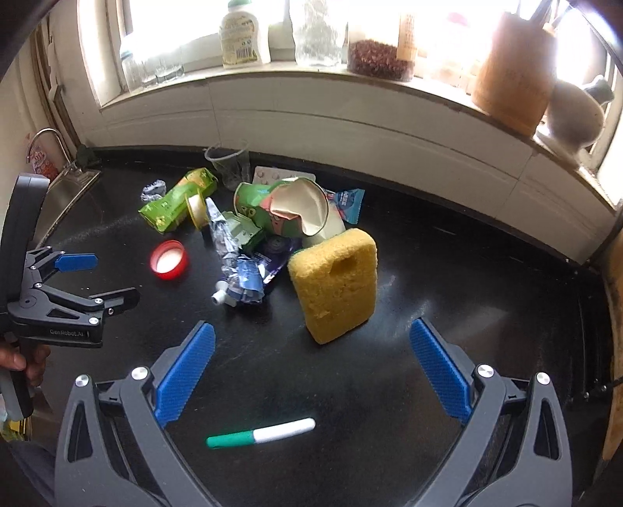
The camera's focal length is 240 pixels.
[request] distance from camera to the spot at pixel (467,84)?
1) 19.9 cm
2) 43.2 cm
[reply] 1
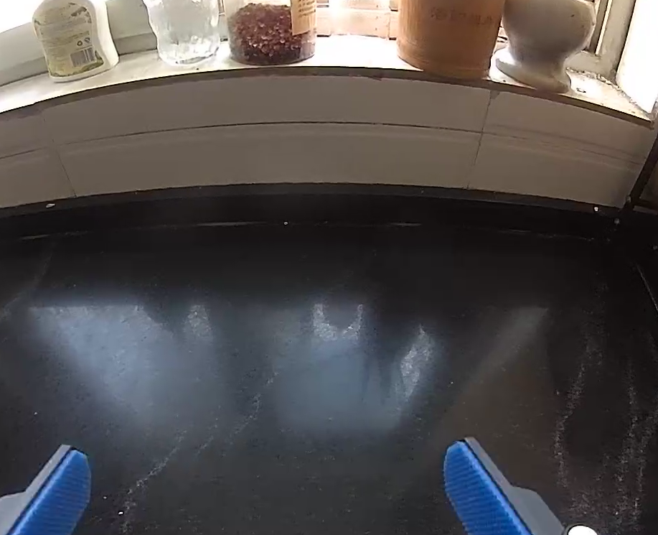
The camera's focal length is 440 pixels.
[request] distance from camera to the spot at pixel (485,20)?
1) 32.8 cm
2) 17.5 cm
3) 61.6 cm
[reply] 1
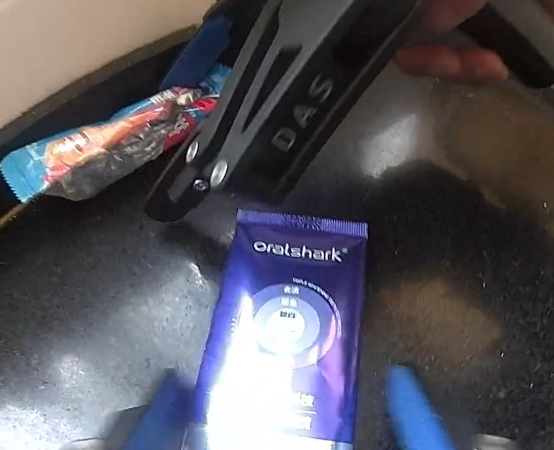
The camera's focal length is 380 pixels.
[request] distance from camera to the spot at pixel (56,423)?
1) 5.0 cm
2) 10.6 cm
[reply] 2
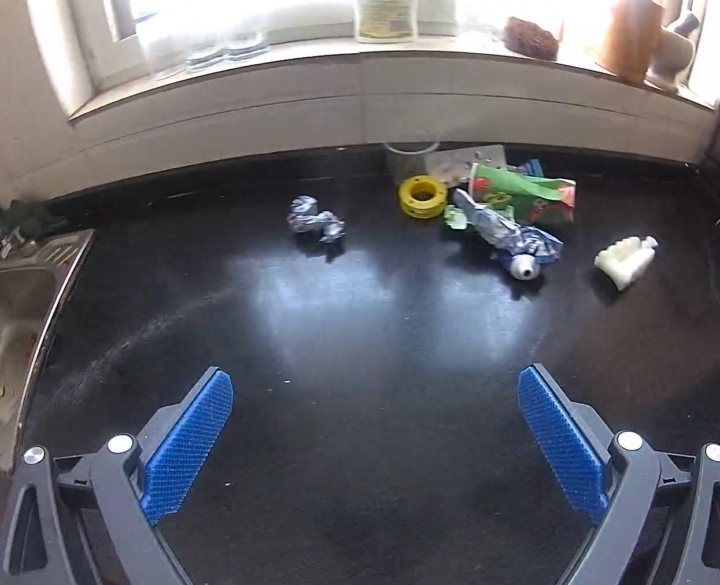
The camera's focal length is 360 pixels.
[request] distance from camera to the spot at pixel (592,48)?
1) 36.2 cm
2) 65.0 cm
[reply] 1
